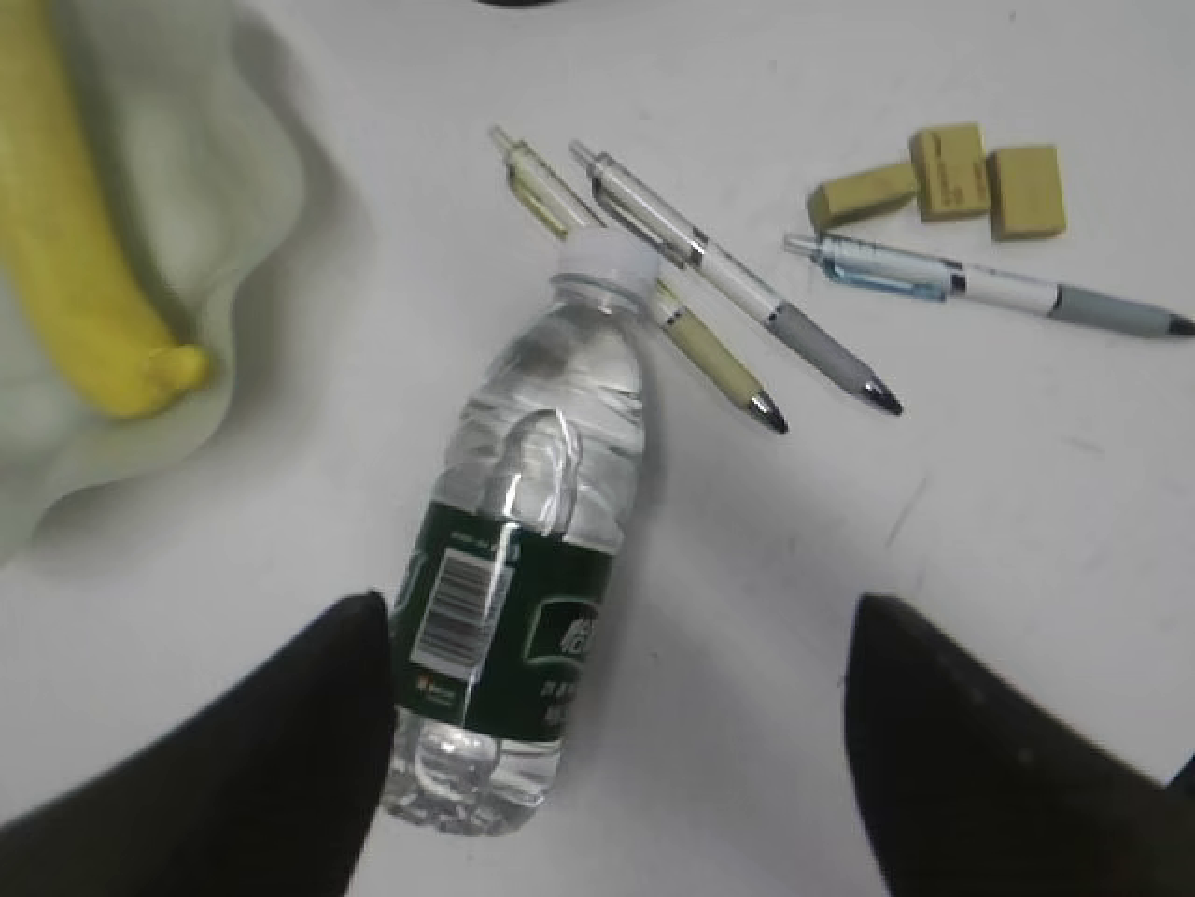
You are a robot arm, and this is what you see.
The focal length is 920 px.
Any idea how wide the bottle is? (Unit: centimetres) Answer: 5.6 cm
